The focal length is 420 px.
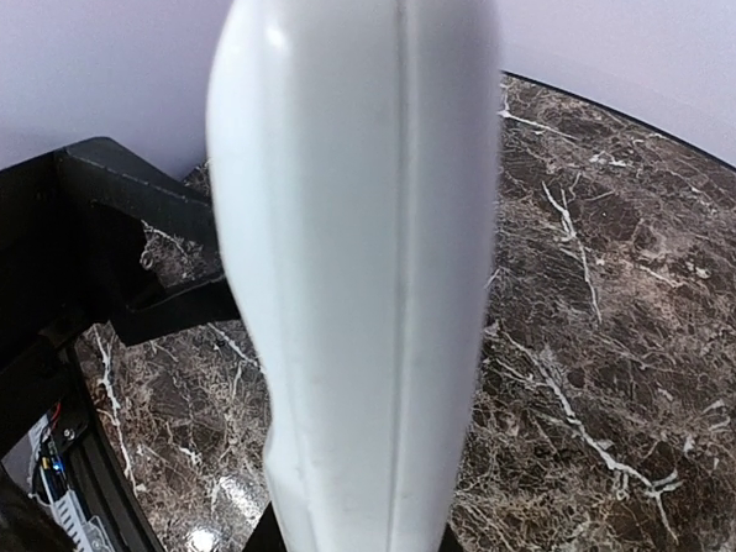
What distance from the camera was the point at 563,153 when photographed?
440 millimetres

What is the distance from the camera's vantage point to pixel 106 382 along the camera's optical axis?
43.3 centimetres

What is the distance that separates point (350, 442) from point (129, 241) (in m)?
0.102

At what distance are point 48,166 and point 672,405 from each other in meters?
0.406

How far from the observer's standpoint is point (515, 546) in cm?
25.3

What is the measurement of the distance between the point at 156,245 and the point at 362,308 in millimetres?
585

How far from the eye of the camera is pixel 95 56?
1.493 ft

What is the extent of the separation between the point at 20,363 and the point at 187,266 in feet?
1.418

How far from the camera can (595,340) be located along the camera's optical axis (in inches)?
12.67

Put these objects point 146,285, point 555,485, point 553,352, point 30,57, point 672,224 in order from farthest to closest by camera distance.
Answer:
point 30,57 → point 672,224 → point 553,352 → point 555,485 → point 146,285

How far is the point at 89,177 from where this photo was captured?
91 millimetres

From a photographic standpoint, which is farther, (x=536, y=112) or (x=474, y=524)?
(x=536, y=112)

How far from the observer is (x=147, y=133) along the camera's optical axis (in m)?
0.573

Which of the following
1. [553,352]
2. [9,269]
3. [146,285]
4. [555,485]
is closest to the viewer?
[9,269]

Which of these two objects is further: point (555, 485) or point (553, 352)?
point (553, 352)

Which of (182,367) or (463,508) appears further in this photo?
(182,367)

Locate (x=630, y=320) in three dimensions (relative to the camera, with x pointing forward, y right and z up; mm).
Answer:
(321, 230, -38)

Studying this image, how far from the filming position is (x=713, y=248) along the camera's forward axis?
327 mm

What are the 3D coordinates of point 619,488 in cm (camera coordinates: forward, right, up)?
(25.3, 19.1, -15.9)

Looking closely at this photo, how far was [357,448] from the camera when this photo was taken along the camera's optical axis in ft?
0.145

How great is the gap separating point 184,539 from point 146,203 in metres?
0.359

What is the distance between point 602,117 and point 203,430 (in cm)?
58.1

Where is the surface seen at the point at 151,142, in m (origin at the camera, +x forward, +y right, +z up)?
(0.584, -0.340, 0.211)
